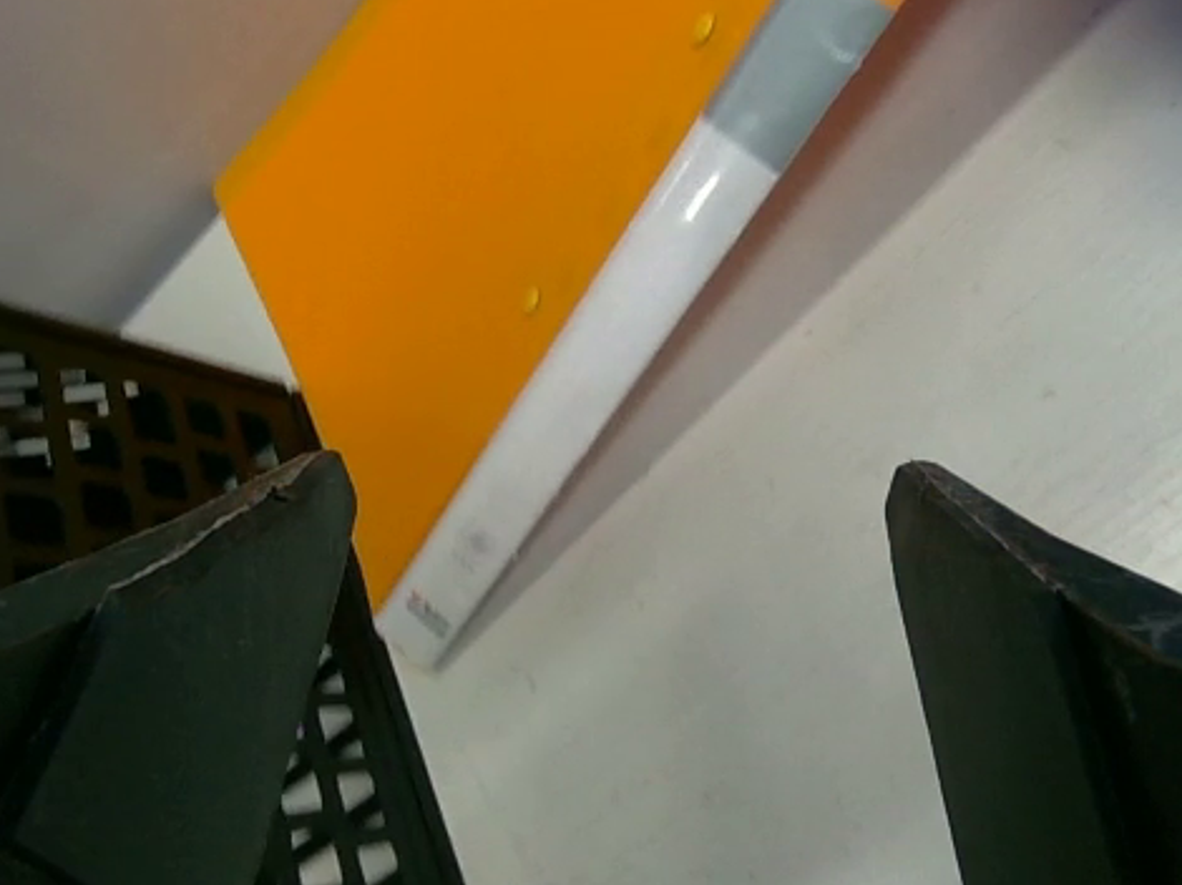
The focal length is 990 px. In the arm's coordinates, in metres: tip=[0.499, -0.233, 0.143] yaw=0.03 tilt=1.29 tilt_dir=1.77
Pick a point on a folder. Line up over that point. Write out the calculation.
Folder: at (519, 137)
Going straight down, the gripper lands at: (872, 584)
Gap right in the image: about -0.081 m
Gap up in the image: about 0.130 m
Image right, in the arm's axes = (cos(yaw), sin(yaw)) = (cos(0.03), sin(0.03)) = (1.000, 0.030)
Image up, in the arm's axes = (-sin(yaw), cos(yaw)) = (-0.030, 1.000)
Move = gap right * image right + gap up * image up = -0.081 * (1.000, 0.030) + 0.130 * (-0.030, 1.000) = (-0.085, 0.128) m
New position = tip + move = (0.499, -0.233) + (-0.085, 0.128) = (0.414, -0.105) m
Distance to move = sqrt((-0.085)^2 + 0.128^2) = 0.154 m
Lined up already (within 0.02 m)? 0.154 >= 0.02, so no
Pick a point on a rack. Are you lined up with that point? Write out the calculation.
Rack: at (16, 438)
Going straight down, the gripper lands at: (872, 584)
Gap right in the image: about -0.199 m
Gap up in the image: about 0.039 m
Image right, in the arm's axes = (cos(yaw), sin(yaw)) = (cos(0.03), sin(0.03)) = (1.000, 0.030)
Image up, in the arm's axes = (-sin(yaw), cos(yaw)) = (-0.030, 1.000)
Move = gap right * image right + gap up * image up = -0.199 * (1.000, 0.030) + 0.039 * (-0.030, 1.000) = (-0.200, 0.033) m
New position = tip + move = (0.499, -0.233) + (-0.200, 0.033) = (0.299, -0.200) m
Distance to move = sqrt((-0.200)^2 + 0.033^2) = 0.203 m
Lined up (within 0.02 m)? 0.203 >= 0.02, so no
